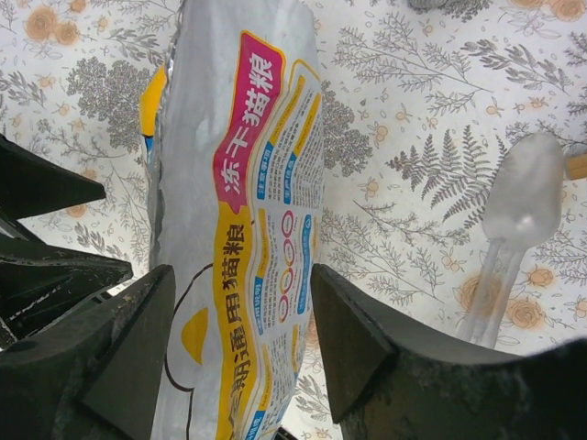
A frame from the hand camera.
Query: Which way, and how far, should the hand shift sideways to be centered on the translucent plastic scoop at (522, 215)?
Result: right: 0.26 m
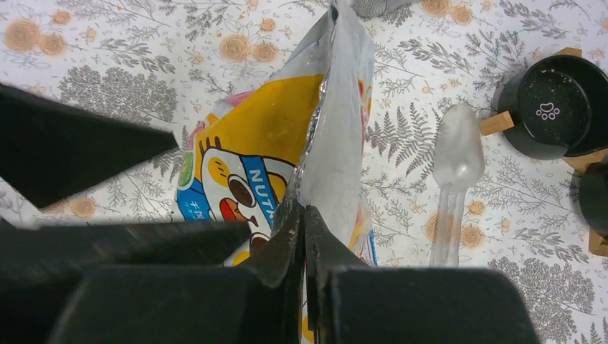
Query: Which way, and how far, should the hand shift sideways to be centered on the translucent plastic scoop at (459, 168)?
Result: right: 0.19 m
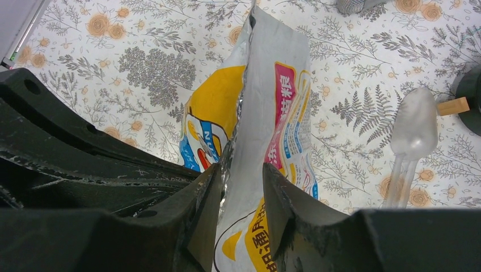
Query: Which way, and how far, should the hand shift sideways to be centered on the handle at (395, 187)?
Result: right: 0.24 m
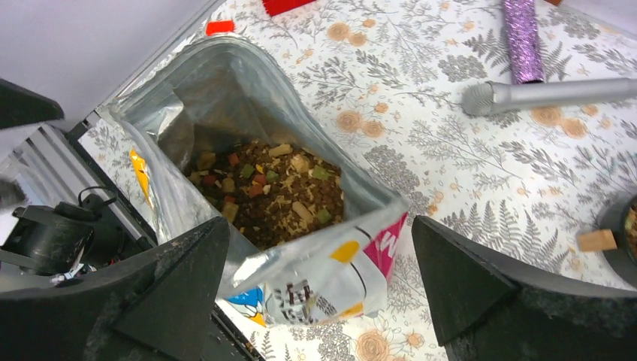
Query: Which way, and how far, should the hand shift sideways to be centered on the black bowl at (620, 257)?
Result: right: 0.34 m
